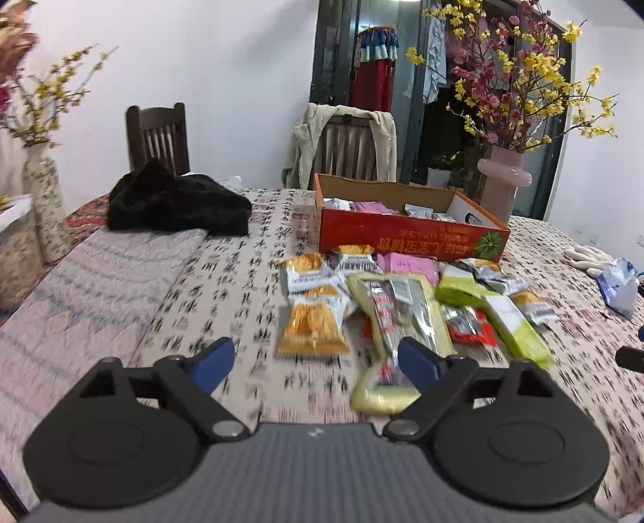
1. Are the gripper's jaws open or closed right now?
The gripper is open, with a wide gap between its two jaws.
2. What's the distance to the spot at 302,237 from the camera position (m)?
0.475
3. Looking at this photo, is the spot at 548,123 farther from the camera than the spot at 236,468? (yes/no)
yes
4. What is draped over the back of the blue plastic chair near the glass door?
The chair there is dark brown with slats rather than blue plastic, and a pale cream garment is draped over it.
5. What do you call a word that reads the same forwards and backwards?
A palindrome
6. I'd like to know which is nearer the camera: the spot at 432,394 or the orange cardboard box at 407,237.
spot at 432,394
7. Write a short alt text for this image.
A two-jawed gripper faces a pile of packaged snacks and an open cardboard carton on a patterned tablecloth, with vases of artificial flowers nearby.
